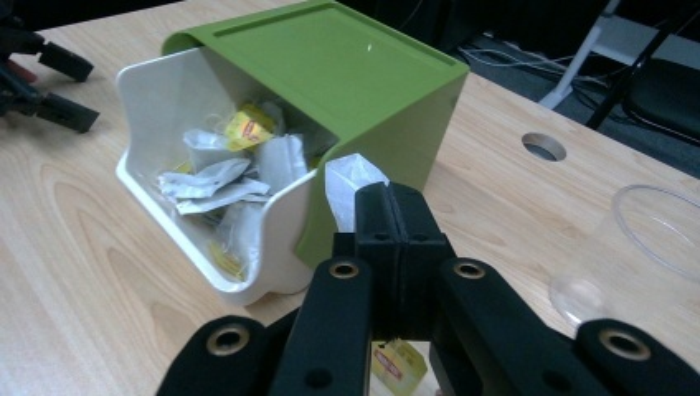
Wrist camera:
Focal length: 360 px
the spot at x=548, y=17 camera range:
184.9 cm.
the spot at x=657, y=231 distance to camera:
23.6 cm.
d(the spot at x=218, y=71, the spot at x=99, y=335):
18.5 cm.
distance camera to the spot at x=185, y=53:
22.4 cm.
